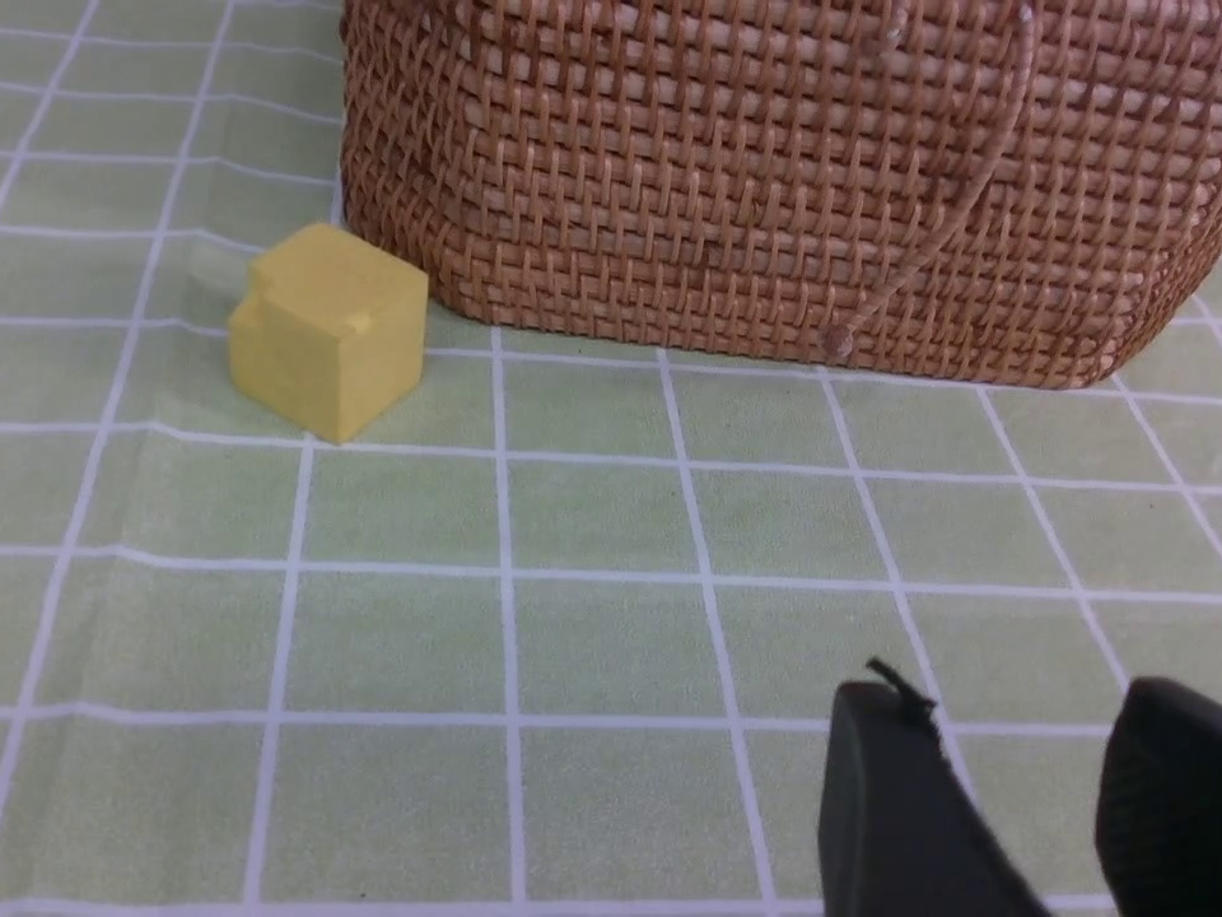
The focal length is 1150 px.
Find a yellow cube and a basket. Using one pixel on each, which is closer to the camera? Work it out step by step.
Yellow cube: at (330, 313), depth ≈ 26.7 cm
Basket: at (895, 186), depth ≈ 29.4 cm
Compare the depths: 26.7 < 29.4
Closer to the camera: yellow cube
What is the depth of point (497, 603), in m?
0.259
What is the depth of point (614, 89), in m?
0.277
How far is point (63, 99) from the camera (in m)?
0.378
